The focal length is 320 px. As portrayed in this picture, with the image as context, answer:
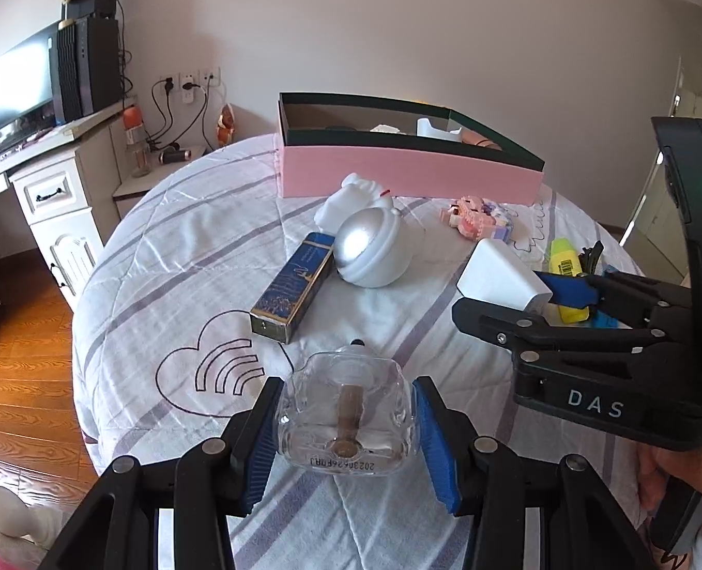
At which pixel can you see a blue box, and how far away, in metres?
[294,285], 0.159 metres

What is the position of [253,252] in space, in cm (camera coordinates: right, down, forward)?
(-6.2, -2.1, 19.6)

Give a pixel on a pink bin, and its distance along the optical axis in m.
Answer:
(406, 174), 0.273 m

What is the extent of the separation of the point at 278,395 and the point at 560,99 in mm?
2121

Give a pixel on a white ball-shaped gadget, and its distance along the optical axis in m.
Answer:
[375,249], 0.160 m

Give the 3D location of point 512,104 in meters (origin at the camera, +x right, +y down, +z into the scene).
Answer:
(0.860, -0.979, 1.351)

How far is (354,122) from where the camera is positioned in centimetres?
44.3

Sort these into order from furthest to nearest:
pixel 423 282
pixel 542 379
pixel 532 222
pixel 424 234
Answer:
pixel 532 222 → pixel 424 234 → pixel 423 282 → pixel 542 379

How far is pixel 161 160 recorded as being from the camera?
99.4 centimetres

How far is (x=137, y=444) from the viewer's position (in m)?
0.10

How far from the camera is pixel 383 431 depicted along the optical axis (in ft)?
0.31

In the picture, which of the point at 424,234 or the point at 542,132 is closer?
the point at 424,234

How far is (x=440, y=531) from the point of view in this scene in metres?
0.09

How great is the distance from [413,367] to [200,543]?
0.390ft

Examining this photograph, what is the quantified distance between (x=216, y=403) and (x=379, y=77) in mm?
1431

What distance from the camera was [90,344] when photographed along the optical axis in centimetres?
12.8

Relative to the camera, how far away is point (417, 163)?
267 mm

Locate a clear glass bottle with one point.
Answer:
(346, 417)

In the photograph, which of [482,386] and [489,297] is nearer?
[482,386]

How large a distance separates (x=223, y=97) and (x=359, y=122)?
0.97 meters

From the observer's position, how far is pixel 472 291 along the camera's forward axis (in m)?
0.18
